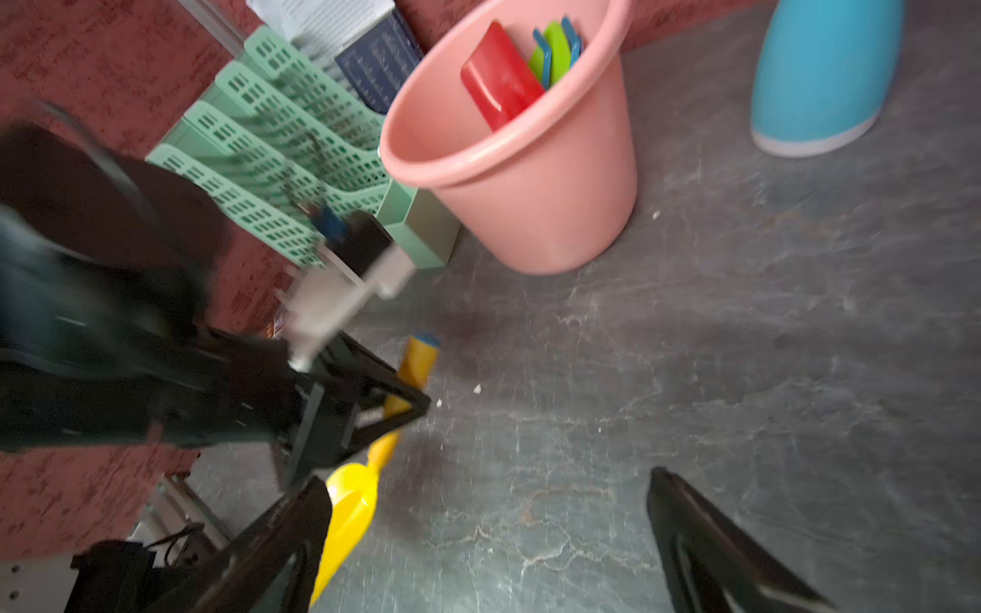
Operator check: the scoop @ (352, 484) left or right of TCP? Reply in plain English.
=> In this image, the scoop @ (352, 484) sits on the gripper's left.
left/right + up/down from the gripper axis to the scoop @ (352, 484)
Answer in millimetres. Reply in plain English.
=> The in-plane displacement from the gripper axis to the scoop @ (352, 484) amounts to 106 mm to the left and 156 mm down.
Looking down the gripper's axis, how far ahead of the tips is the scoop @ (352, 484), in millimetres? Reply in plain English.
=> The forward offset of the scoop @ (352, 484) from the gripper's fingertips along the tool axis is 120 mm.
